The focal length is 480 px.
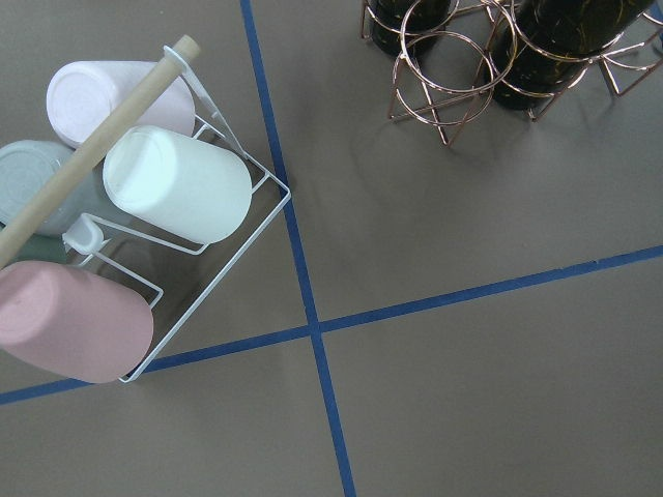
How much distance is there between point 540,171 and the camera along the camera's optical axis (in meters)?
0.453

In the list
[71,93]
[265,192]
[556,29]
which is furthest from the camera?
[265,192]

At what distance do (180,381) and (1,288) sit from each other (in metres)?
0.182

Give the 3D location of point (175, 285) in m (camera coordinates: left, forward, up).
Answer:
(0.144, 0.445, -0.031)

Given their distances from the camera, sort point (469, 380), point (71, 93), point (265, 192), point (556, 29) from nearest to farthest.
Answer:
point (71, 93), point (556, 29), point (469, 380), point (265, 192)

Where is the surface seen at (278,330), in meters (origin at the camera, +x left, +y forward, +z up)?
(0.049, 0.438, -0.072)

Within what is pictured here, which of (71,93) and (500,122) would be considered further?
(500,122)

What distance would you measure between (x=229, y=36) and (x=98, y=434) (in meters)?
0.395

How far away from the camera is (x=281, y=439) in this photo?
1.390 ft

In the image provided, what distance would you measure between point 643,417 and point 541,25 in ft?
1.116

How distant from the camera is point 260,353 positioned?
1.427 ft

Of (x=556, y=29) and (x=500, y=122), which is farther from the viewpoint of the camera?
(x=500, y=122)

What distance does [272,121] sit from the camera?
466mm

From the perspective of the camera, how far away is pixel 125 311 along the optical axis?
13.77 inches

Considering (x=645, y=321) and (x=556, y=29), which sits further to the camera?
(x=645, y=321)

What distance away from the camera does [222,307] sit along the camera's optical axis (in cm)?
44.2

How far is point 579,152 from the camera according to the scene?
455 mm

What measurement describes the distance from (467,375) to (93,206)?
0.330 metres

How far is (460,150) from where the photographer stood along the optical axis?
0.458m

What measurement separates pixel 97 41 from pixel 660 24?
556 mm

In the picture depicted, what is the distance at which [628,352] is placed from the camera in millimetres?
428

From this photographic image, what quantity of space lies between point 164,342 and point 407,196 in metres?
0.260

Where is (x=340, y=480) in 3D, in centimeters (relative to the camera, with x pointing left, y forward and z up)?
(-0.7, 41.8, -19.9)
